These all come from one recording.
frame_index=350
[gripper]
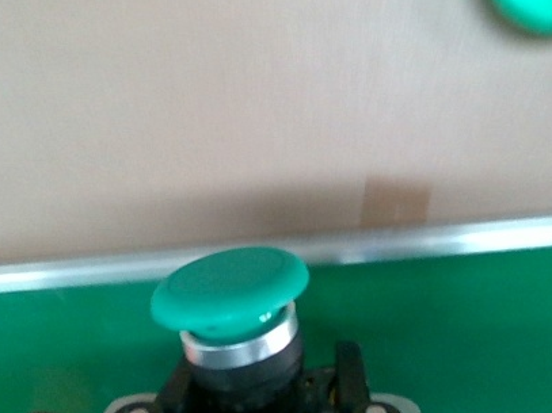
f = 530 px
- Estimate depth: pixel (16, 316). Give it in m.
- The depth is 0.196 m.
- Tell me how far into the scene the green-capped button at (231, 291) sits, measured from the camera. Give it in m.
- Close to 0.128 m.
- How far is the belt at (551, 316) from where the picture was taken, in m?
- 0.181 m from the camera.
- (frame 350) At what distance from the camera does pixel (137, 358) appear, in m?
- Somewhere near 0.195 m.
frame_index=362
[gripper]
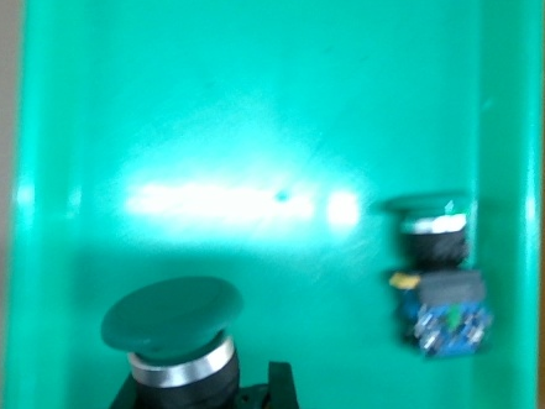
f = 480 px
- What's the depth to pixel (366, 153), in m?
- Approximately 0.258 m.
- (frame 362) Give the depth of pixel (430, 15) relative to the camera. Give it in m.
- Around 0.268 m.
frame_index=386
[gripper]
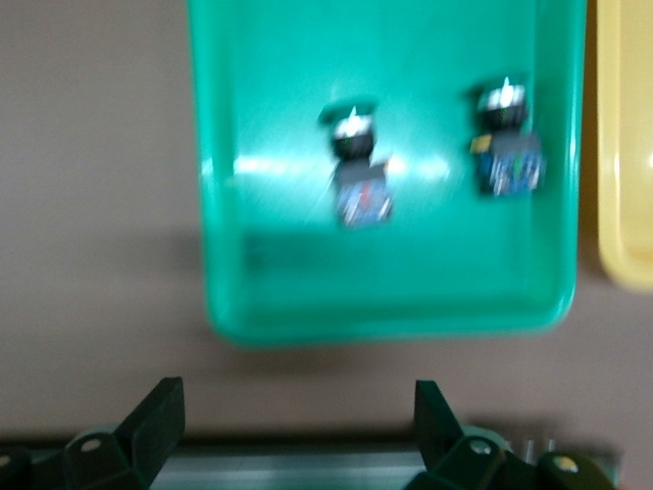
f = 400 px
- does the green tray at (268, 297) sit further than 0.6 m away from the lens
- No
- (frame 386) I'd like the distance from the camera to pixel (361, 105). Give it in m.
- I'd say 0.277 m.
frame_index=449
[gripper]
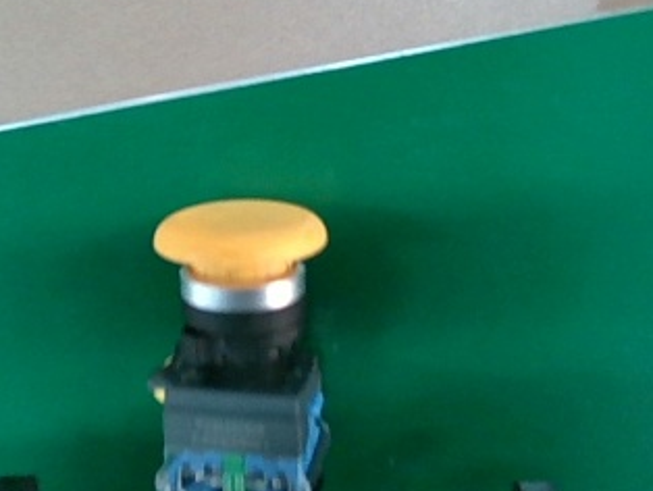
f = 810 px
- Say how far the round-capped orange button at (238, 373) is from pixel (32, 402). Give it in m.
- I'd say 0.071 m.
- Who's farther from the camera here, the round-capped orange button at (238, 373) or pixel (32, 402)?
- Pixel (32, 402).
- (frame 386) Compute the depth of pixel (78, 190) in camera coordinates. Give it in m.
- It's 0.273 m away.
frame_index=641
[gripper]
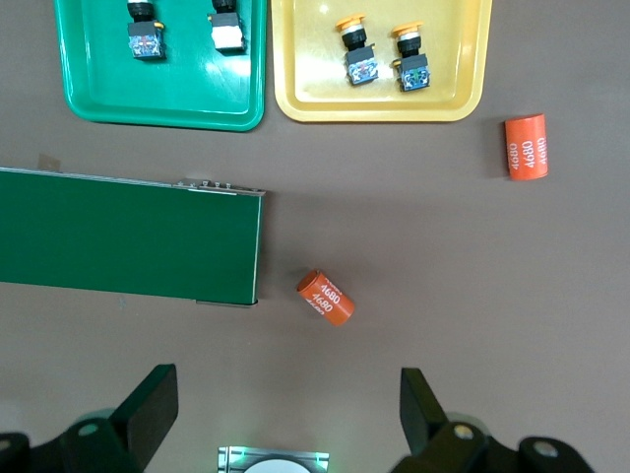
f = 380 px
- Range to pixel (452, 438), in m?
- Estimated at 0.102 m.
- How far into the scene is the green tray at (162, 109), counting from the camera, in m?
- 0.505 m, roughly.
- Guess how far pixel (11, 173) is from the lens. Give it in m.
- The depth is 0.460 m.
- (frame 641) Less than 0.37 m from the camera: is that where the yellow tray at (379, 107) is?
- No
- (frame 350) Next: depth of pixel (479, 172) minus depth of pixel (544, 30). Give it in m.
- It's 0.033 m farther away.
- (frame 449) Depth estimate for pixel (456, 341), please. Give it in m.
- It's roughly 0.196 m from the lens.
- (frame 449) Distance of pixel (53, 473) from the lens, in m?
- Looks like 0.217 m.
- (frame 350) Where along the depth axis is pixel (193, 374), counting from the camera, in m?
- Close to 0.136 m.
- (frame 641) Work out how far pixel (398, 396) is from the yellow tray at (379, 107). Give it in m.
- Looks like 0.465 m.
